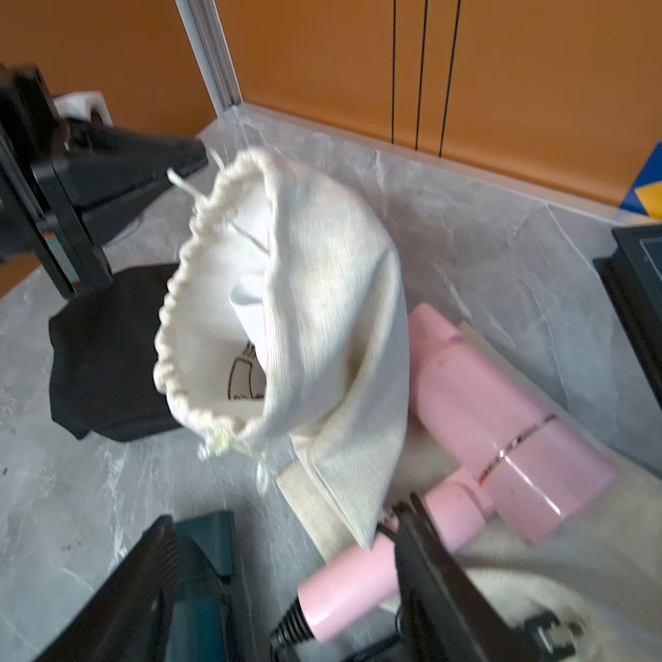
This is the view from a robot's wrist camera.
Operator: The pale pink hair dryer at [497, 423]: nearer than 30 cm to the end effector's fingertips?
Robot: yes
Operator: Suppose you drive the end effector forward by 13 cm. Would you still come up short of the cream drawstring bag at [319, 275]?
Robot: no
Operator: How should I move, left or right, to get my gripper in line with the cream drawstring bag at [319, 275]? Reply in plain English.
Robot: Measured against the claw, the cream drawstring bag at [319, 275] lies right.
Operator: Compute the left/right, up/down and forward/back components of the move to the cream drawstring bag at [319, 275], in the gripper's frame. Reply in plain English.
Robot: The fingertips will meet the cream drawstring bag at [319, 275] after a gripper-frame move of 1.3 cm right, 3.0 cm up and 9.8 cm forward.
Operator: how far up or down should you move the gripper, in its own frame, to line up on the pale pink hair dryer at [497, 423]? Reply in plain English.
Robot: In gripper coordinates, the vertical correction needed to align with the pale pink hair dryer at [497, 423] is 6.5 cm down.
